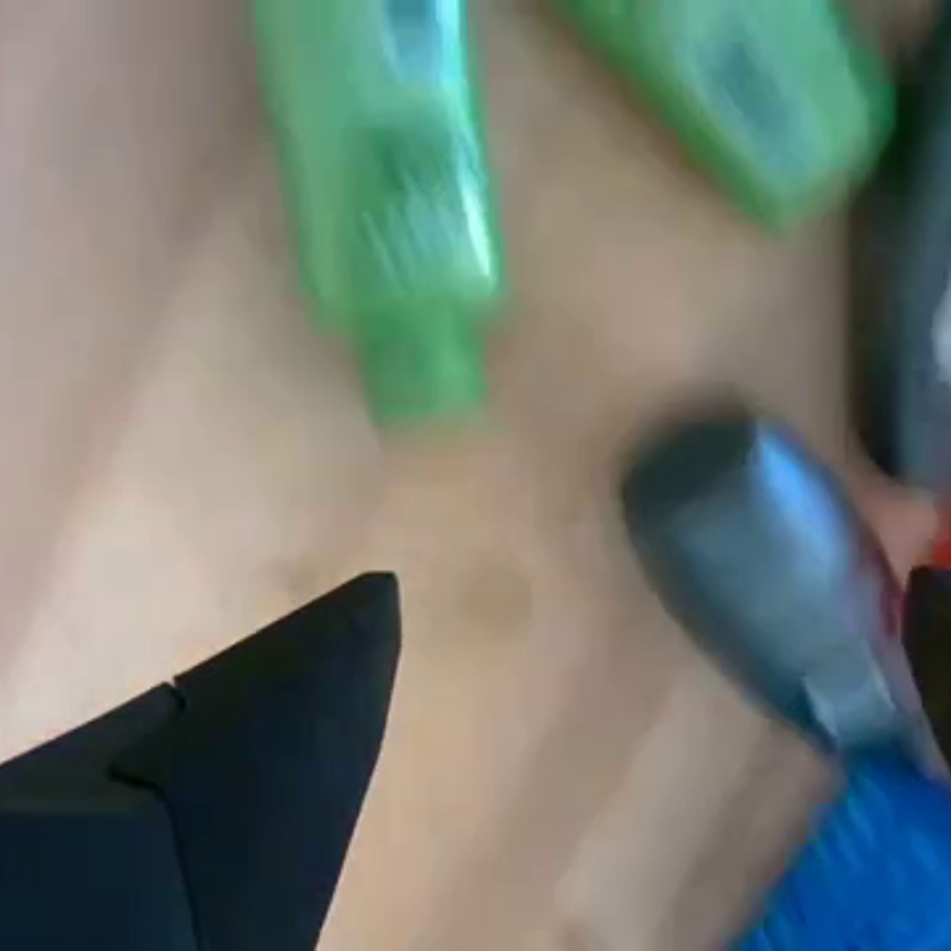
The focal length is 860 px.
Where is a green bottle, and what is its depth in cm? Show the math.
Position in the image: (373, 101)
Endpoints: (290, 218), (488, 185)
Apparent span = √((488 - 290)² + (218 - 185)²) = 201 px
Real span ≈ 3.3 cm
Distance = focal length × real span / apparent span = 860 × 3.3 / 201 = 14.1 cm
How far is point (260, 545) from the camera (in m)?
0.176
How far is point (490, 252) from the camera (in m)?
0.147
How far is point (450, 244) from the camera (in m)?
0.143
